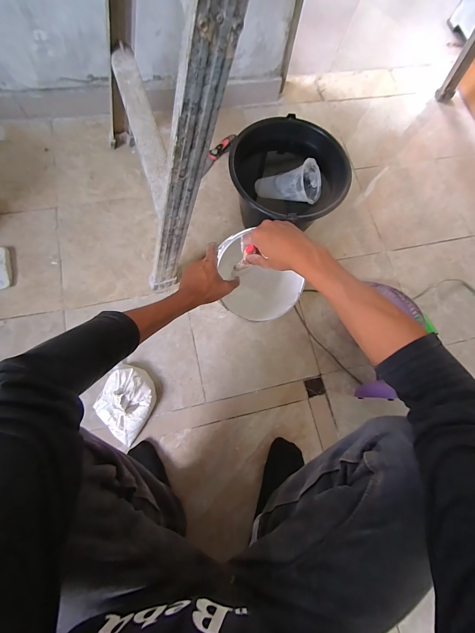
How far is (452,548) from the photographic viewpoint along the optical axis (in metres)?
0.194

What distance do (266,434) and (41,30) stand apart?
3.472 ft

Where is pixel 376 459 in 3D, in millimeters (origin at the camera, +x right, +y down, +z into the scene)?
(150, 154, 291)

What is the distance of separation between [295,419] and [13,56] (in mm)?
1110

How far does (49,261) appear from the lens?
2.247 ft

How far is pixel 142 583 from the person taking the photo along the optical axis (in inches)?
11.44

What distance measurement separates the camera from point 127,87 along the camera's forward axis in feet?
1.814

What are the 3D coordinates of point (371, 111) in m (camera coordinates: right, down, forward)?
(0.448, -0.685, 0.903)

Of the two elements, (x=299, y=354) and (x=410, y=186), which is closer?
(x=299, y=354)

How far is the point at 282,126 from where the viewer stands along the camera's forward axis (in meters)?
0.633

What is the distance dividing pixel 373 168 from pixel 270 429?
2.744 ft

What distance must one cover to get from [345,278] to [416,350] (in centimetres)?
12.1

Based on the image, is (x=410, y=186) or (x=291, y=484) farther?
(x=410, y=186)

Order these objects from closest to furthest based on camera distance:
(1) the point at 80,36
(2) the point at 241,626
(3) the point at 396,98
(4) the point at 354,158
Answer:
(2) the point at 241,626, (1) the point at 80,36, (4) the point at 354,158, (3) the point at 396,98

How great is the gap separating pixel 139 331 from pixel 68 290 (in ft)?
1.441

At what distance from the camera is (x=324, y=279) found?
0.375 meters

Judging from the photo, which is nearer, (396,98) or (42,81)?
(42,81)

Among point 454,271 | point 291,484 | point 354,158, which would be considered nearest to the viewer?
point 291,484

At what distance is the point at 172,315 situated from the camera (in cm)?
42.7

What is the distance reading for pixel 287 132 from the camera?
0.642 meters

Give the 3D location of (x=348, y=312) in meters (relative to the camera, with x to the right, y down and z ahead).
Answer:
(0.147, -0.005, 0.357)

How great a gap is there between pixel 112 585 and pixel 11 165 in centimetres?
97.2

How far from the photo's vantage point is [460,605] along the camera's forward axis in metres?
0.173
